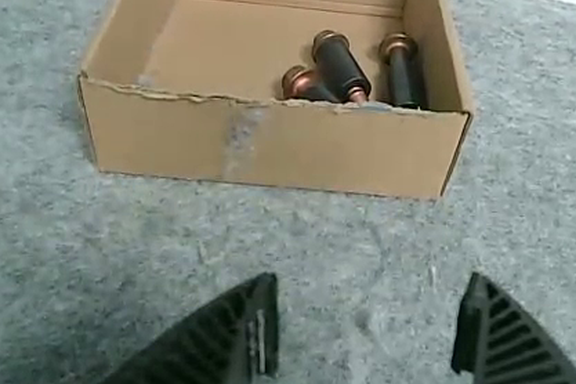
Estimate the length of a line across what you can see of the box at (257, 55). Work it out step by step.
True span: about 14.9 cm
Opposite edges: (96, 38), (465, 78)
Span in pixels = sqrt((465 - 96)^2 + (78 - 38)^2) = 371 px
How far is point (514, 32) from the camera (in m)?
0.384
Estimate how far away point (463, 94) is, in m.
0.248
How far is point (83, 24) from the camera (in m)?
0.341
